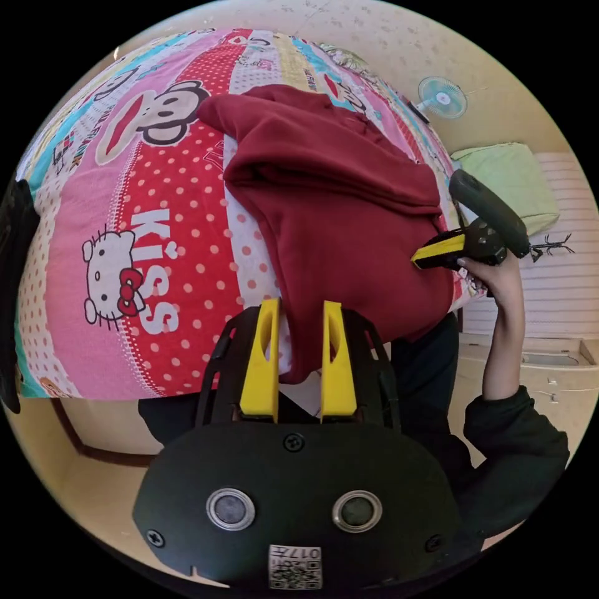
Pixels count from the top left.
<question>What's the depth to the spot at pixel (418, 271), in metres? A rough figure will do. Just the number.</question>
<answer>0.27</answer>
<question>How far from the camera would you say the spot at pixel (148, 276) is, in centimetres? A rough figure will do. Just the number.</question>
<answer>11</answer>
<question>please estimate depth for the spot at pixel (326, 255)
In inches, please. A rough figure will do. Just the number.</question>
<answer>7</answer>
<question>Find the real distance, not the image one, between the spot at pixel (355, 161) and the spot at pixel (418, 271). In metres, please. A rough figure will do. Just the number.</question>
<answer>0.21</answer>
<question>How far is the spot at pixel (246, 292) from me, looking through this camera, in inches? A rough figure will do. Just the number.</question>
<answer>6</answer>
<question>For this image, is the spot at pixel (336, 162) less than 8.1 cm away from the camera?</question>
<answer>No.</answer>
